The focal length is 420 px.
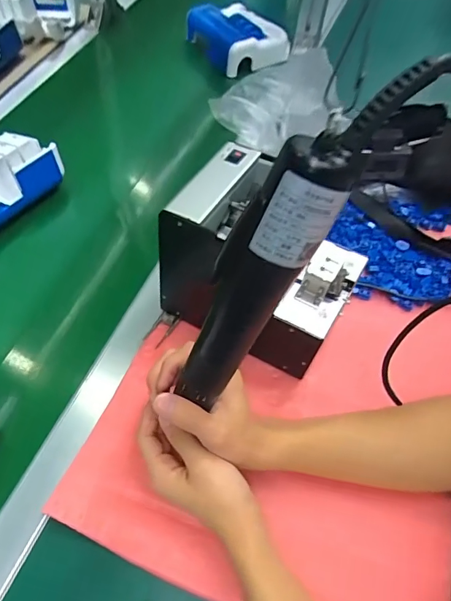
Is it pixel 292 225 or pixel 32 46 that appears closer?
pixel 292 225

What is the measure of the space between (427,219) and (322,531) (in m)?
0.443

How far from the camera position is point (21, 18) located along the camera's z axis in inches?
36.72

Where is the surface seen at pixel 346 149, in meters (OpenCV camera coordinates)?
(0.049, -0.060, 0.204)

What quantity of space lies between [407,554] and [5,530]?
373 mm

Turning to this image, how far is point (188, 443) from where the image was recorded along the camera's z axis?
0.311 metres

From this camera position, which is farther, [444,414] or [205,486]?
[444,414]

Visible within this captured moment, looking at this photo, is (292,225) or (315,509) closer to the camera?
(292,225)

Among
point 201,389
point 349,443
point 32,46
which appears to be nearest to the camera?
point 201,389

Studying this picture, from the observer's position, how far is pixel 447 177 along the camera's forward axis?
2.084 feet

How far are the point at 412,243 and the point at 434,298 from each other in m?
0.080

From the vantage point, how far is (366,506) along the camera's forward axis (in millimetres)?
372

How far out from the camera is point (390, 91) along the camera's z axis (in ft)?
0.647

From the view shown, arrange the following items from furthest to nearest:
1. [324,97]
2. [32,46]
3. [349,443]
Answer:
[32,46], [324,97], [349,443]

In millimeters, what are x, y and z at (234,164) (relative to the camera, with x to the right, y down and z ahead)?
(4, -122, 443)

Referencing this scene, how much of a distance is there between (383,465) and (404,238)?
31.8 cm

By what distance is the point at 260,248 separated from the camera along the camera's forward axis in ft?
0.723

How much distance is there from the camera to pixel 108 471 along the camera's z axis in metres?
0.355

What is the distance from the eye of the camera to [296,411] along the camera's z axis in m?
0.430

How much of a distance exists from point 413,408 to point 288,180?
27.4 centimetres

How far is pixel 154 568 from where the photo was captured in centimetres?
31.6

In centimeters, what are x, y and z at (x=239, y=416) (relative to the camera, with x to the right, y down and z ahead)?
(1.0, 9.4, 32.1)

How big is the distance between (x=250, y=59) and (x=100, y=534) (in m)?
0.849
